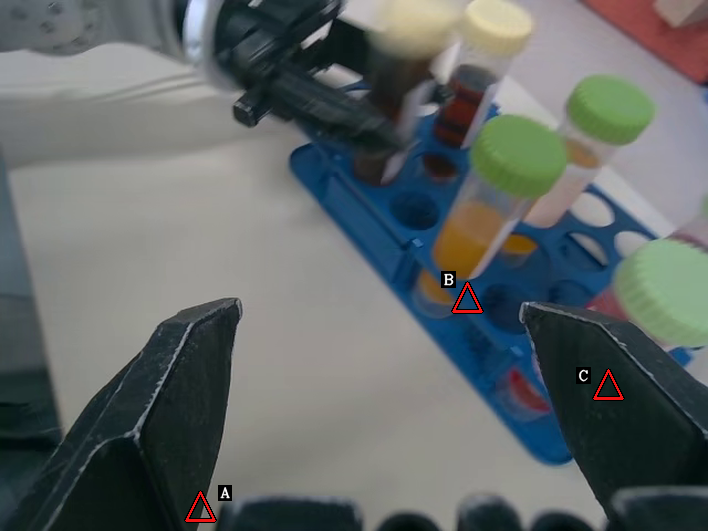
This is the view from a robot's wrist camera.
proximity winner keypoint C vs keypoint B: Keypoint C
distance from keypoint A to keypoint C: 0.071 m
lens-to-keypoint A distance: 0.071 m
